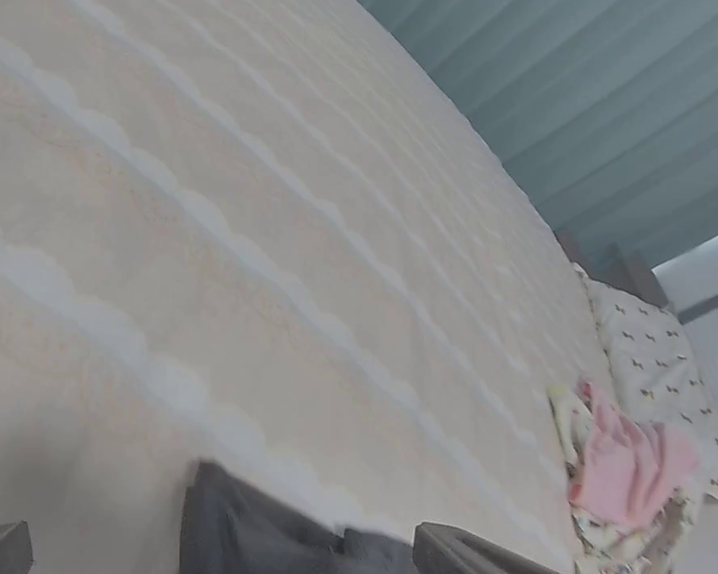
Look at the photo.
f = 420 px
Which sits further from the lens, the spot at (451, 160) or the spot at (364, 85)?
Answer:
The spot at (451, 160)
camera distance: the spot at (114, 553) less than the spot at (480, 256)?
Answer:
Yes
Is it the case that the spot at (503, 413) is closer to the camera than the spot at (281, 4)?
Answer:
Yes
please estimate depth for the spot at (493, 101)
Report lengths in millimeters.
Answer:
1424 mm
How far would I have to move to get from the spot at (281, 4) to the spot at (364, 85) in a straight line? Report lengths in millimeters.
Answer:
138 mm
